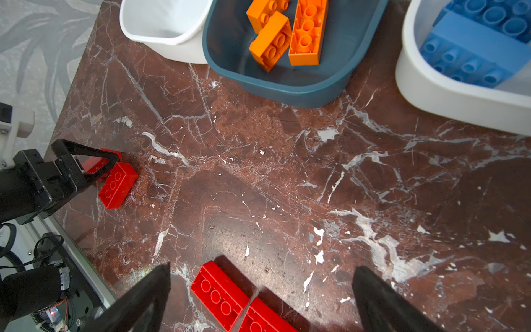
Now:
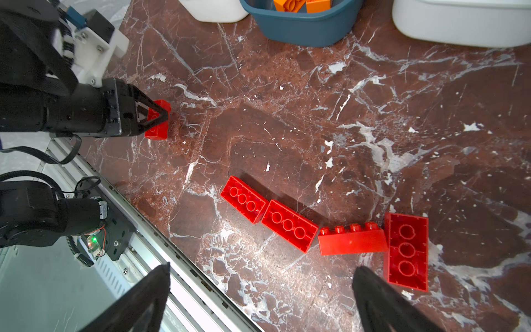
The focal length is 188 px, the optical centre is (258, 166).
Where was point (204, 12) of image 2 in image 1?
[170, 52]
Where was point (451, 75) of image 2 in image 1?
[471, 163]
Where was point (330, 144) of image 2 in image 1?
[321, 233]
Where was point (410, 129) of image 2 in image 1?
[419, 227]
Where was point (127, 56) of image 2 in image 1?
[90, 91]
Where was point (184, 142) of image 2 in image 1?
[153, 205]
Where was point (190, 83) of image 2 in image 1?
[158, 133]
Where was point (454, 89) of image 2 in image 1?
[475, 182]
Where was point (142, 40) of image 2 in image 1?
[107, 74]
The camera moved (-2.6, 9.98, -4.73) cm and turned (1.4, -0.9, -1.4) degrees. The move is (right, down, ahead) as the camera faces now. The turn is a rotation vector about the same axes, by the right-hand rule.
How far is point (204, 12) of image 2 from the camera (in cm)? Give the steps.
Same point in image 1: (170, 52)
Lens distortion: small, but non-square pixels can throw off triangulation
Estimated depth ≈ 31.9 cm
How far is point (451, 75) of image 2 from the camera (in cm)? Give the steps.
Same point in image 1: (471, 163)
Lens distortion: small, but non-square pixels can throw off triangulation
Estimated depth ≈ 20.6 cm
